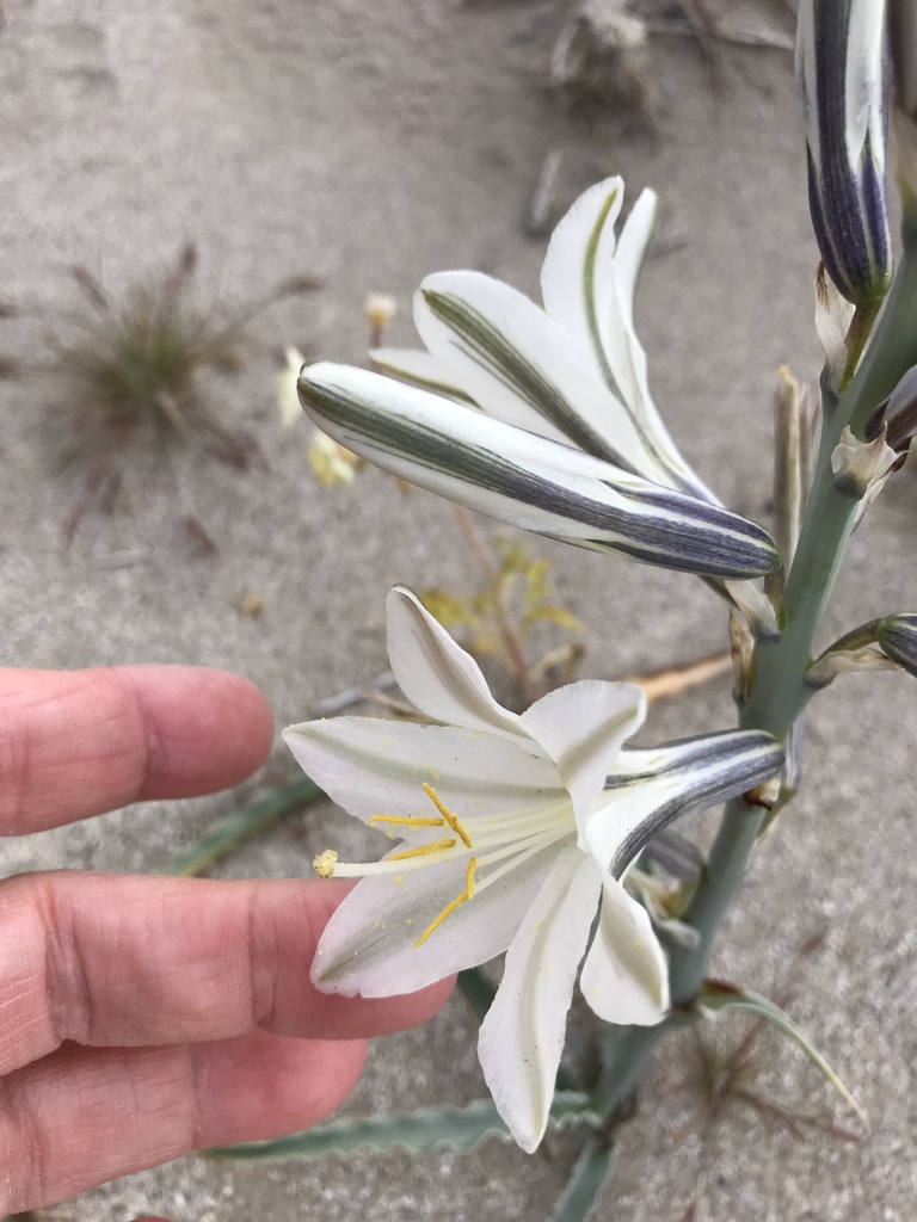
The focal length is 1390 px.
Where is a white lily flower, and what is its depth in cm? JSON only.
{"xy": [509, 847], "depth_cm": 15.0}
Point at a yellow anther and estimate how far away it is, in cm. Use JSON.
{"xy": [453, 905], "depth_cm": 14.6}
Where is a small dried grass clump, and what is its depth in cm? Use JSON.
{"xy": [149, 372], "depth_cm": 30.2}
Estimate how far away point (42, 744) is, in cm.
19.6
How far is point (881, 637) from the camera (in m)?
0.14
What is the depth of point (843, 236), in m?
0.13
